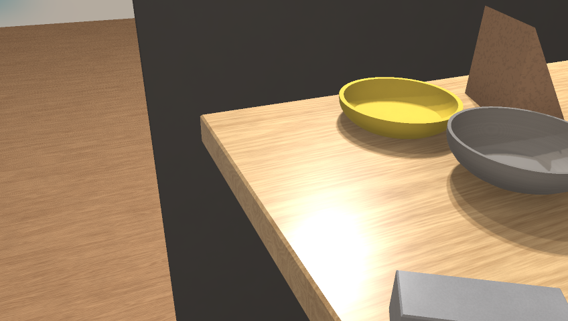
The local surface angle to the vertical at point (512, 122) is 21°.
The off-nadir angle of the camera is 60°.
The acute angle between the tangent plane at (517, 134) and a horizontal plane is 48°.
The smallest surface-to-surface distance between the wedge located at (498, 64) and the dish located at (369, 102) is 39 mm.
